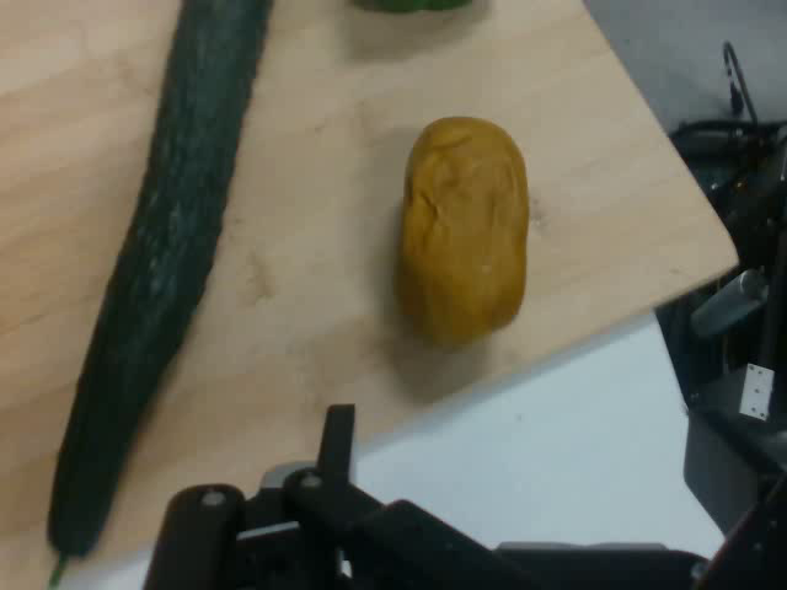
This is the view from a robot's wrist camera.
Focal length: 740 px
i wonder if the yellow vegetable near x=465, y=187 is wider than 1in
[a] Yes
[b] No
a
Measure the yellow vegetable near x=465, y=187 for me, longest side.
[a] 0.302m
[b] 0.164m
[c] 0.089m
c
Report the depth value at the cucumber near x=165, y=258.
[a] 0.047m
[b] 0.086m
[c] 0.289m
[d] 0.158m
c
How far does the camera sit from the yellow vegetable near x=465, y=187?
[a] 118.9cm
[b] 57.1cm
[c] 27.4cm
c
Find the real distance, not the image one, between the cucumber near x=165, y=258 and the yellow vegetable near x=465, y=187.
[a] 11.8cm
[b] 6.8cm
a
